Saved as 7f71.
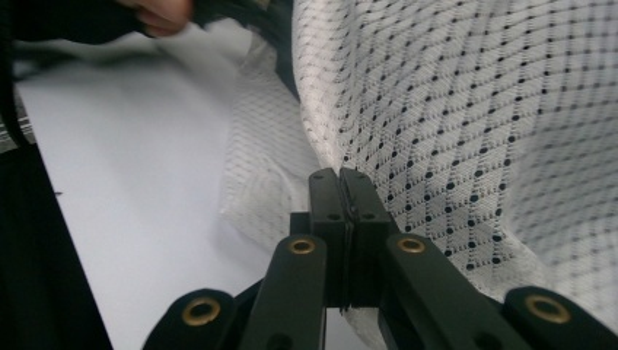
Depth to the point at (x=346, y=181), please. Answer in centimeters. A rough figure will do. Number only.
10

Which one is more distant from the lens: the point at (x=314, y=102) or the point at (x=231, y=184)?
point at (x=231, y=184)

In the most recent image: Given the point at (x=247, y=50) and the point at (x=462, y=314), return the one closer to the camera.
point at (x=462, y=314)

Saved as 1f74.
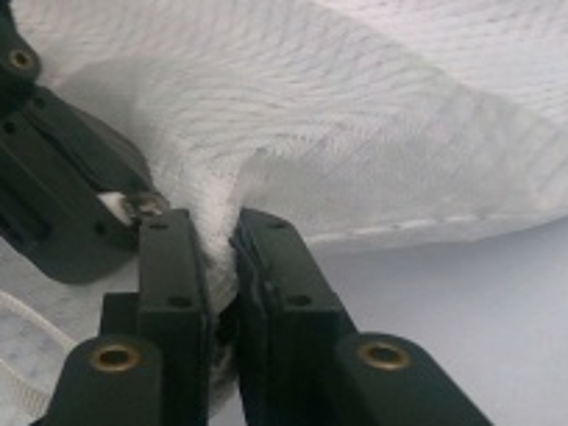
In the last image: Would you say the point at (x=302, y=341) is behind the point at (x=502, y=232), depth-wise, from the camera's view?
nope

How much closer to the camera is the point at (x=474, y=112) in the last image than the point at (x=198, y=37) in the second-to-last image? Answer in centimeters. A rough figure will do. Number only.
12

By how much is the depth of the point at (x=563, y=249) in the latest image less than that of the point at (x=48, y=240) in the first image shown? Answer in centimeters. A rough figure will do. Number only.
4

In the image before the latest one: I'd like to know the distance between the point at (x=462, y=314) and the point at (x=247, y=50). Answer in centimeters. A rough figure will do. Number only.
30

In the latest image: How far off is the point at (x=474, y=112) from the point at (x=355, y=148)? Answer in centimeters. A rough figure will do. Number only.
5

